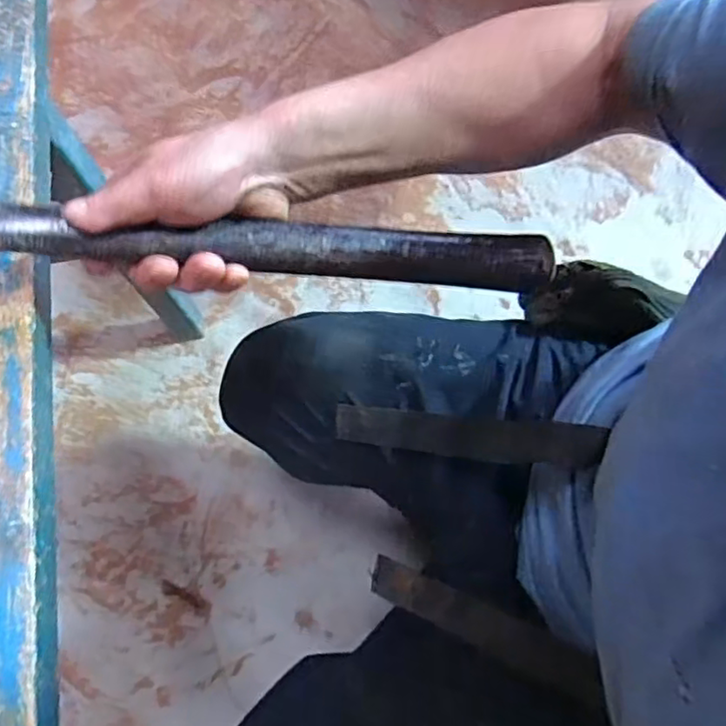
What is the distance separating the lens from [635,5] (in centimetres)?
35.5

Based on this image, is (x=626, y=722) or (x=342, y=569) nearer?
(x=626, y=722)

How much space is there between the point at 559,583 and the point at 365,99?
0.335 meters

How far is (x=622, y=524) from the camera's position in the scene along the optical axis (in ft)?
1.193

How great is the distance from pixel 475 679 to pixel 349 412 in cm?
20.9

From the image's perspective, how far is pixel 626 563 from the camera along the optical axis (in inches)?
14.08

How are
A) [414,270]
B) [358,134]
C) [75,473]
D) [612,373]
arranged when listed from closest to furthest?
[358,134] < [414,270] < [612,373] < [75,473]

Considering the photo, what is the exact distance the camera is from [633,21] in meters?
0.351

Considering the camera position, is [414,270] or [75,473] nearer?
[414,270]

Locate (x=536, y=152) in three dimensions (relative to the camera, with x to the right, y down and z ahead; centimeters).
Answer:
(10.5, -13.6, 39.8)

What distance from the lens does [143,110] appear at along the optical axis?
1025 mm

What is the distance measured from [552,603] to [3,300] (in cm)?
40.8

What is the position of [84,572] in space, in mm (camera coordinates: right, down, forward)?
(-355, 261, 750)

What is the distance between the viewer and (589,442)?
0.410m

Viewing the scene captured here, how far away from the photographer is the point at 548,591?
45.9 cm

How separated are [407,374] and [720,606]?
0.298m

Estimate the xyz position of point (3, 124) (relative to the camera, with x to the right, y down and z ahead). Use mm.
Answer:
(-260, -173, 385)

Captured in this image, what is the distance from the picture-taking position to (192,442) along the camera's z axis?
832mm

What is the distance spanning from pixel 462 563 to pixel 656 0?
15.36 inches

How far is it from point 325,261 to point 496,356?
0.238 metres

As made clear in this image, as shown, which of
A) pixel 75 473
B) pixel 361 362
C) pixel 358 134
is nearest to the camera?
pixel 358 134

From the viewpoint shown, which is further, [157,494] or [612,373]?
[157,494]

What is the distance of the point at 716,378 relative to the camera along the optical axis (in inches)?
11.97
